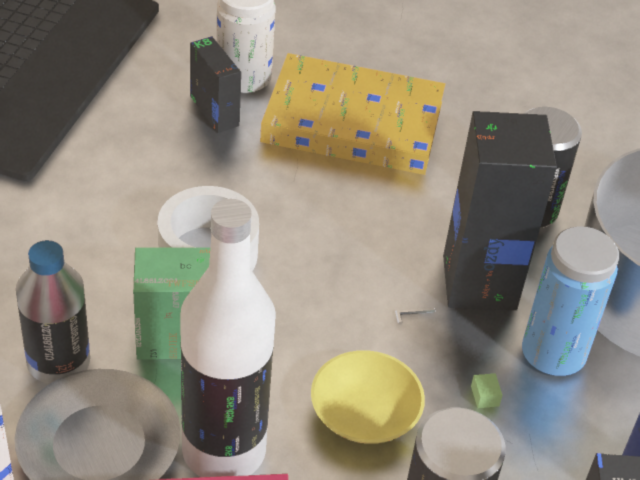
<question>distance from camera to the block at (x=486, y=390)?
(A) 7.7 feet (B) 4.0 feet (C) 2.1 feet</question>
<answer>B</answer>
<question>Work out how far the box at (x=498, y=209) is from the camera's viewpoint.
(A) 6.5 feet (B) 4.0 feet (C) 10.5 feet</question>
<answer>B</answer>
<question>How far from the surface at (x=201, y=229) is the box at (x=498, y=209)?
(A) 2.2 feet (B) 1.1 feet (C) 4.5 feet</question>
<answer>B</answer>
